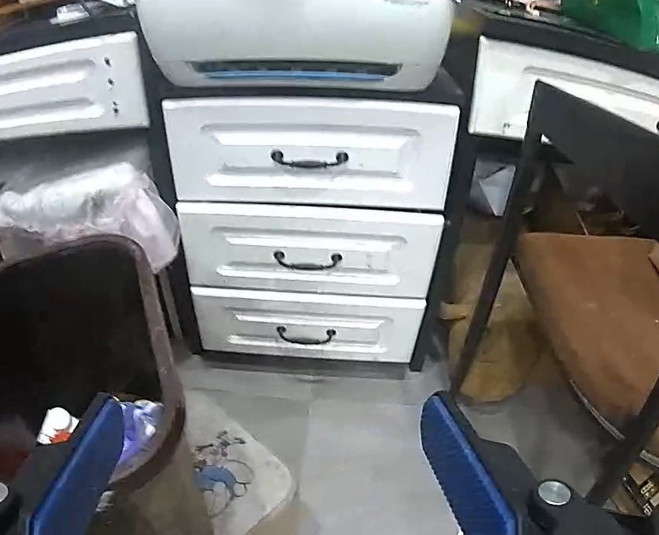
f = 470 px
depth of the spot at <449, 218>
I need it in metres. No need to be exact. About 0.75 metres.
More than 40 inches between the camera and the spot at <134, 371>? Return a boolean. False
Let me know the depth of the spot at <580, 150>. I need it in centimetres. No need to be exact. About 44 centimetres.
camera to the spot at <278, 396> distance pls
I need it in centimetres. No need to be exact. About 95 centimetres.
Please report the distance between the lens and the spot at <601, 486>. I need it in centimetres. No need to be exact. About 43 centimetres.
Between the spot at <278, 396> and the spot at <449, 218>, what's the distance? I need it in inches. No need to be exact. About 20 inches.
